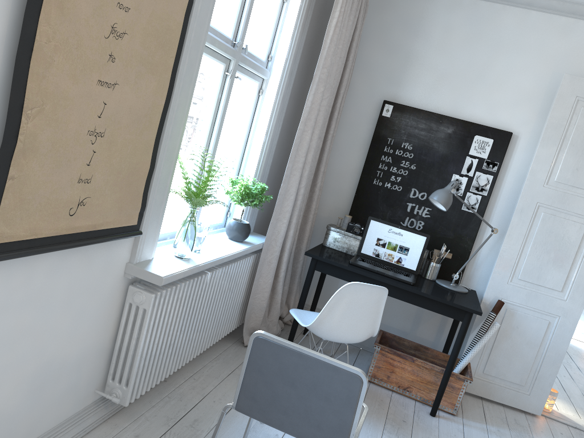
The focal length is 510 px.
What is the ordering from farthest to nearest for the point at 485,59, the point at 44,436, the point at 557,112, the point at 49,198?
the point at 485,59 > the point at 557,112 > the point at 44,436 > the point at 49,198

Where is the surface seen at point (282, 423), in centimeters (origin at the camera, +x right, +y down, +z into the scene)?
(-3, 70, 180)

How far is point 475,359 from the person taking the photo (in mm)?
3688

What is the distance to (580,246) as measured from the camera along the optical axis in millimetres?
3489

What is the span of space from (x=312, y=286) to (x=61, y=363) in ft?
8.07

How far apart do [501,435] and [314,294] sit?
159 cm

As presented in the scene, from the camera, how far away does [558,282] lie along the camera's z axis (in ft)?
11.6

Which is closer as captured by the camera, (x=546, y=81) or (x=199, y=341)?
(x=199, y=341)

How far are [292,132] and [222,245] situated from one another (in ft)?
4.02

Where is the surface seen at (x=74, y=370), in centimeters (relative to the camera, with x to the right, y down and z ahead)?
(-88, 58, 205)

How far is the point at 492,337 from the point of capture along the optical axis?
366cm

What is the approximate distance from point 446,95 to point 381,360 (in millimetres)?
1978

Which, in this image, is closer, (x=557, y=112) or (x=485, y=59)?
(x=557, y=112)

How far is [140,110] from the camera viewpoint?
1.84m

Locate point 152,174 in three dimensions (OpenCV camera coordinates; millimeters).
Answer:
(-568, -218, 2058)

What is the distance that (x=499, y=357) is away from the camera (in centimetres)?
366

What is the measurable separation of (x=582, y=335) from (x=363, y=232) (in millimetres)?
4836

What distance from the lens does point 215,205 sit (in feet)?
10.4

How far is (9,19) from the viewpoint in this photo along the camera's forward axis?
128 cm

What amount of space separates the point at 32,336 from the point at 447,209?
2.53 meters

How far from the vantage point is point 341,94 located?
12.0 feet

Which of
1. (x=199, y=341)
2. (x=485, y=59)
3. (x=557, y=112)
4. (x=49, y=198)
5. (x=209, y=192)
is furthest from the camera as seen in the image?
(x=485, y=59)
